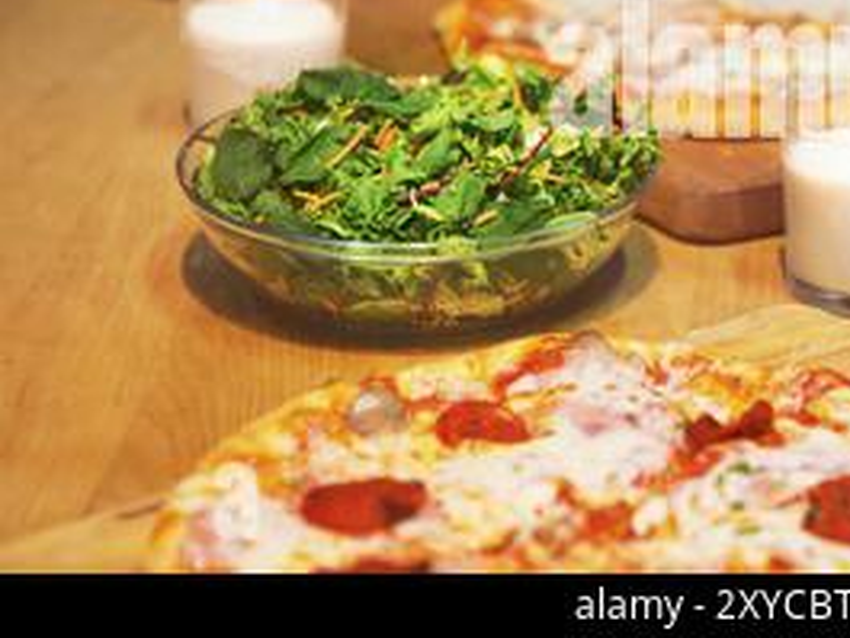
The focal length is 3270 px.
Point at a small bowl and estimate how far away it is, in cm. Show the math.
Position in the image: (405, 267)
Opposite edges: (213, 245), (585, 280)
Size in pixels = √((585 - 213)² + (280 - 245)²) = 374 px
True size ≈ 14.0 cm
Depth = focal length × true size / size in pixels = 3270 × 14.0 / 374 = 122.4 cm
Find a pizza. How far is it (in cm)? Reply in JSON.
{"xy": [611, 476], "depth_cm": 110.4}
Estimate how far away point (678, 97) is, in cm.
143.0
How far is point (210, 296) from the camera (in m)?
1.297
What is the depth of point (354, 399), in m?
1.139
